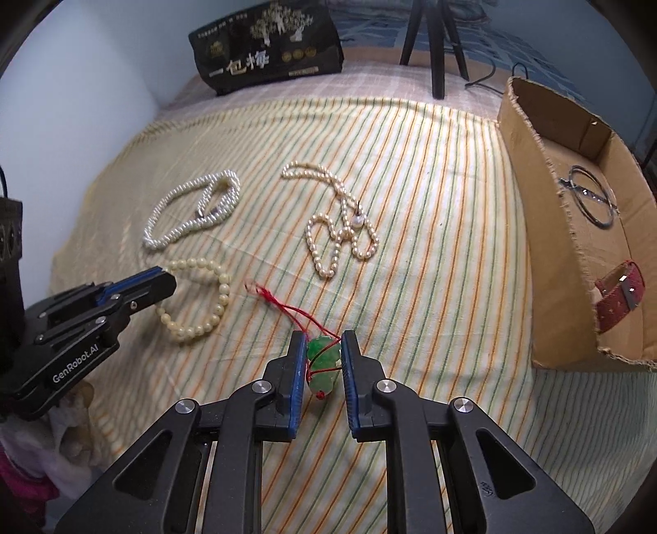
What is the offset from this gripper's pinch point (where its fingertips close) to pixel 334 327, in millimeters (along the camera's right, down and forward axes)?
(6, -5, 14)

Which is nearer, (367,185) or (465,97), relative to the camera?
(367,185)

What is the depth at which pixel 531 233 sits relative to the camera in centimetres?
13.0

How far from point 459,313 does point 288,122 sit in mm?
246

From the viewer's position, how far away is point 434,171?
0.177 m

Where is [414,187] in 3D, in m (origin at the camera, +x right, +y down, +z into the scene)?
(0.068, -0.064, 0.172)

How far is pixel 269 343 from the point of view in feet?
0.483

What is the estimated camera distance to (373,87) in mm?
254

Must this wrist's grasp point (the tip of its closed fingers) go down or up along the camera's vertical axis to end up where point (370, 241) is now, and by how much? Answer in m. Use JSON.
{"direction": "up", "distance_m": 0.057}

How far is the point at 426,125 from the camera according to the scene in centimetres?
20.1

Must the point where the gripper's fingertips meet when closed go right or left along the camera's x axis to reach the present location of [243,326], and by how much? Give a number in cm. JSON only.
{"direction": "left", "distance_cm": 5.2}

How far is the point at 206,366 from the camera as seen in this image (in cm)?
14.9

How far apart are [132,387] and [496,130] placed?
1.393 feet

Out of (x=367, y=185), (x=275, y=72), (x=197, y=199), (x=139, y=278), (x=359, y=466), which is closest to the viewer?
(x=359, y=466)

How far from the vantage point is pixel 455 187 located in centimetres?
16.6

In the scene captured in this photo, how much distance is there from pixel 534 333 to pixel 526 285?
0.033m

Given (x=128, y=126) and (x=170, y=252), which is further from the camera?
(x=128, y=126)

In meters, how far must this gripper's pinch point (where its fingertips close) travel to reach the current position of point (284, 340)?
0.030

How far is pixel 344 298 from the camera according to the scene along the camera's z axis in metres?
0.149

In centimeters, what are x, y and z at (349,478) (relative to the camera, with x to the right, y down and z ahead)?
(1.5, 11.3, 10.5)

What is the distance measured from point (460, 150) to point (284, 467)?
27.3cm

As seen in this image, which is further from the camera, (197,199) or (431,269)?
(197,199)

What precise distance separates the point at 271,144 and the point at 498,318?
0.807 feet

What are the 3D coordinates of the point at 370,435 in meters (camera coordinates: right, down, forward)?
(0.015, 0.050, 0.065)

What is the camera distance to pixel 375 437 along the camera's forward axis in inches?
2.57

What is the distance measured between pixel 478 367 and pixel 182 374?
0.628ft

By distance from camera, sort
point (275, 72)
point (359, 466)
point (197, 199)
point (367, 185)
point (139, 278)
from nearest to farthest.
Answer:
point (359, 466)
point (139, 278)
point (367, 185)
point (197, 199)
point (275, 72)
